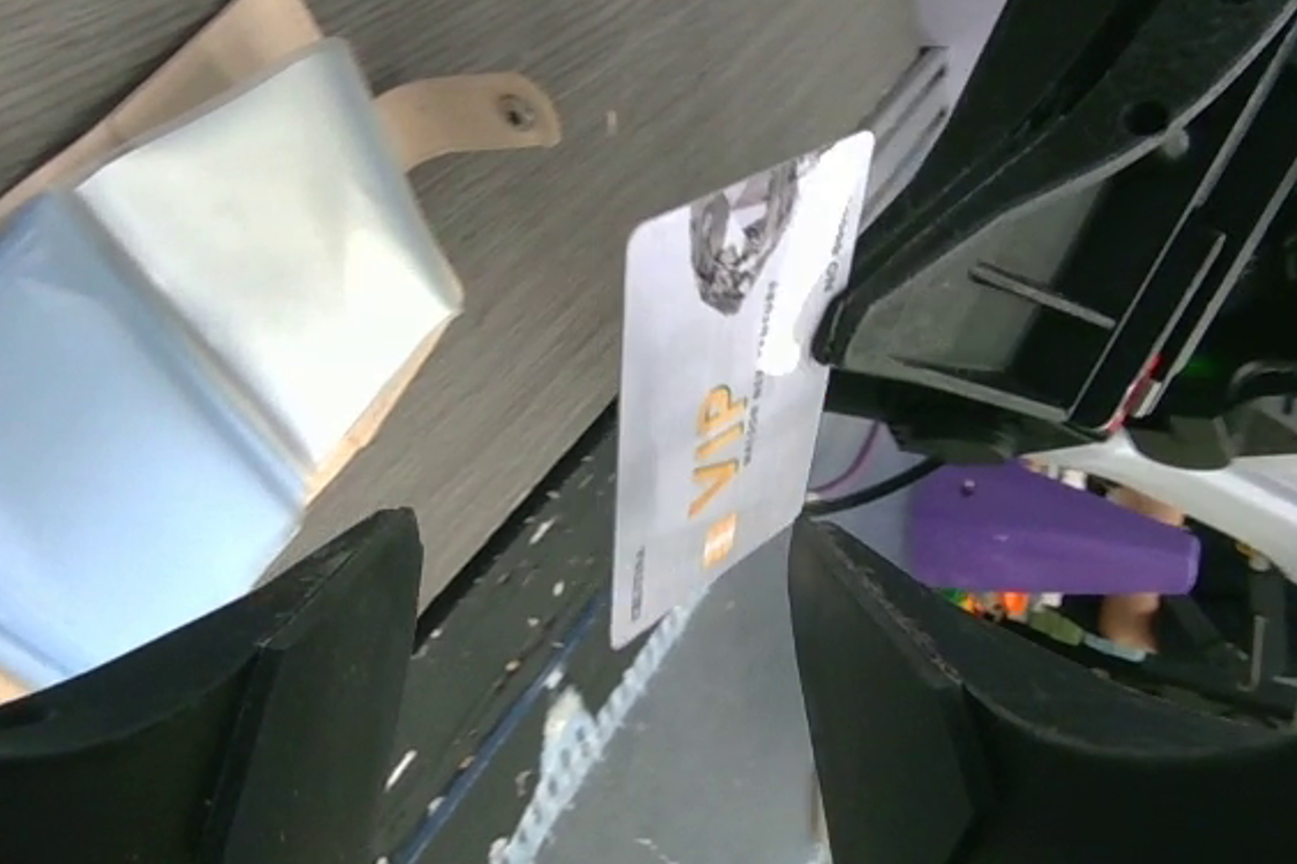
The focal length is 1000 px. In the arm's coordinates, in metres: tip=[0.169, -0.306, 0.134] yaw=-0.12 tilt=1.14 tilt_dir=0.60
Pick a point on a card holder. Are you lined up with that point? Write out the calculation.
Card holder: pixel (31, 473)
Where the gripper would land if lowered vertically: (144, 429)
Error right in the image ≈ -0.024 m
Error up in the image ≈ -0.004 m
Image right, in the arm's axes = (cos(yaw), sin(yaw)) = (cos(-0.12), sin(-0.12)) = (0.993, -0.120)
Image up, in the arm's axes = (-sin(yaw), cos(yaw)) = (0.120, 0.993)
Move = error right × image right + error up × image up = -0.024 × (0.993, -0.120) + (-0.004) × (0.120, 0.993) = (-0.024, -0.001) m
Target = tip + move = (0.169, -0.306) + (-0.024, -0.001) = (0.145, -0.307) m
Length of the move = √((-0.024)² + (-0.001)²) = 0.024 m
Lined up (within 0.02 m)? 0.024 ≥ 0.02, so no
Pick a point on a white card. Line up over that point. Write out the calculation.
White card: pixel (736, 263)
Where the gripper would land if lowered vertically: (144, 429)
Error right in the image ≈ 0.016 m
Error up in the image ≈ 0.038 m
Image right, in the arm's axes = (cos(yaw), sin(yaw)) = (cos(-0.12), sin(-0.12)) = (0.993, -0.120)
Image up, in the arm's axes = (-sin(yaw), cos(yaw)) = (0.120, 0.993)
Move = error right × image right + error up × image up = 0.016 × (0.993, -0.120) + 0.038 × (0.120, 0.993) = (0.020, 0.036) m
Target = tip + move = (0.169, -0.306) + (0.020, 0.036) = (0.189, -0.270) m
Length of the move = √(0.020² + 0.036²) = 0.041 m
Lined up already (within 0.02 m)? 0.041 ≥ 0.02, so no
